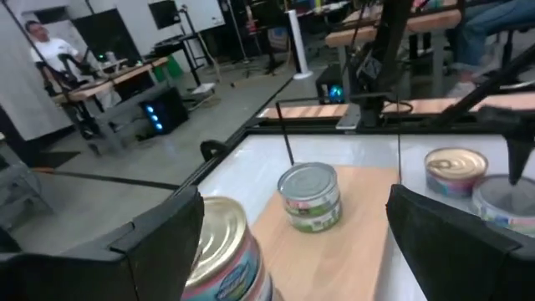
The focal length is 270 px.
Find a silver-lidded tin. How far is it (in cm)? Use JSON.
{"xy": [307, 185], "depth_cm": 38.3}
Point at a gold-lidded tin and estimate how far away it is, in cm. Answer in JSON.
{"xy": [456, 164], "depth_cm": 44.9}
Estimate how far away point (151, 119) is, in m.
3.994
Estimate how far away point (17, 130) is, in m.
3.929
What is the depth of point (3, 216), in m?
2.773
